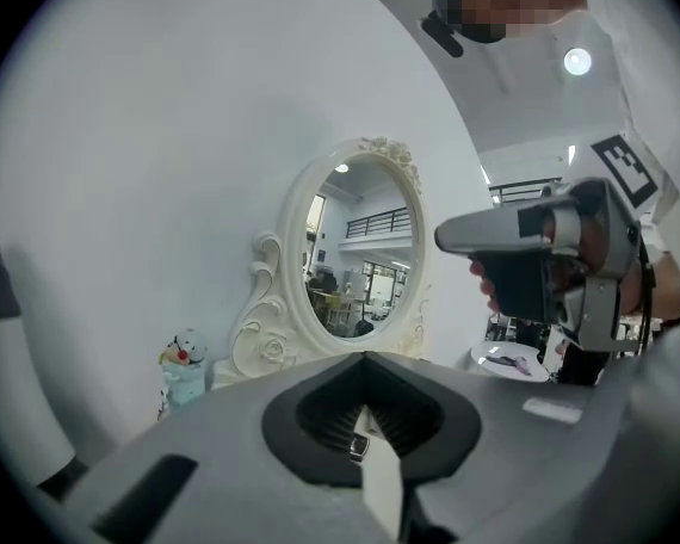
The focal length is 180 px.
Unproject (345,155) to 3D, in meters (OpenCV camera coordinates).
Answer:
(0.009, -0.309, 0.427)

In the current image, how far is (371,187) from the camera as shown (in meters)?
0.544

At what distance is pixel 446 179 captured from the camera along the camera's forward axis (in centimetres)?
77.9

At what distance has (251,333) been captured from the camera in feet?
1.157

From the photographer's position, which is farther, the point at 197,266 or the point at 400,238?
the point at 400,238

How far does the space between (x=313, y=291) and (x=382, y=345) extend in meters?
0.291

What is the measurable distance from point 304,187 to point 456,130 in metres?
1.292

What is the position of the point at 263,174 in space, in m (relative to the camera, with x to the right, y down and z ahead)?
(-0.179, -0.220, 0.369)

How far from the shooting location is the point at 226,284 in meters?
0.355

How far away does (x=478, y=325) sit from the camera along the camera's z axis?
118.6cm

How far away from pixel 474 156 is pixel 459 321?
52.40 inches

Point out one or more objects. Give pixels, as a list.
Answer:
- mirror (364,263)

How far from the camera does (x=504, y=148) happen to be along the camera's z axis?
8.767 ft

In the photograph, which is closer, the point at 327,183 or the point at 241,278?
the point at 241,278

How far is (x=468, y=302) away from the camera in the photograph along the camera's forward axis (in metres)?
0.967

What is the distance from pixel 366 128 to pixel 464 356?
146.2 cm

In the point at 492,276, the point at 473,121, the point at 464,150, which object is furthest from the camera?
the point at 473,121

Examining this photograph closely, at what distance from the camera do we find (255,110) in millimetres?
327
